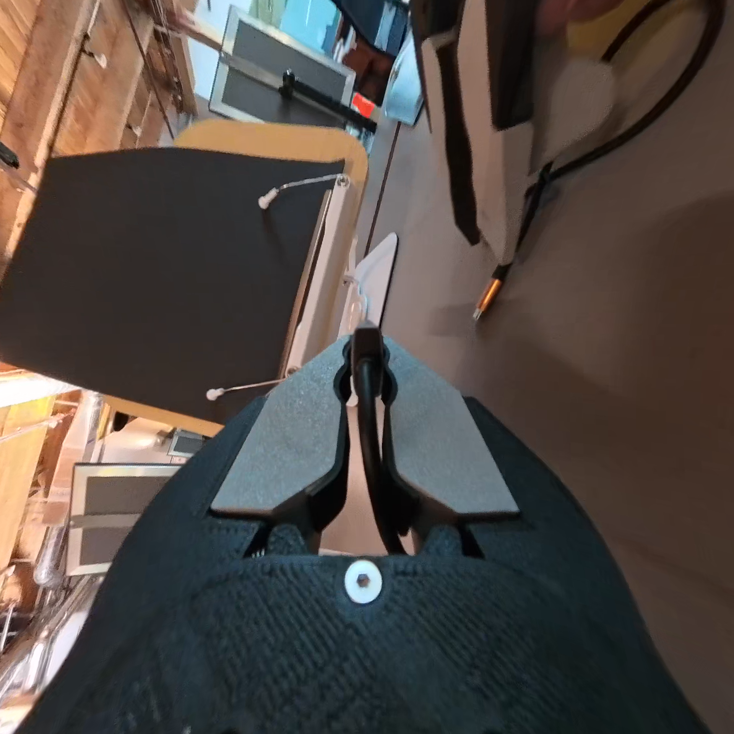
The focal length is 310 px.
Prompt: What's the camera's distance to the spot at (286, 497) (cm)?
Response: 6.7

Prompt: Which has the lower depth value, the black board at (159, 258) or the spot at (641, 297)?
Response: spot at (641, 297)

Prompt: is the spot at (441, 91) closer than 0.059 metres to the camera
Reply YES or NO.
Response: NO.

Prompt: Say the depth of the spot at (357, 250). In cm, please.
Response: 55.6

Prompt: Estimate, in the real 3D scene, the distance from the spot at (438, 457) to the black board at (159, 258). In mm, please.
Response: 386

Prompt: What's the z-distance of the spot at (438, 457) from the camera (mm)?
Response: 76

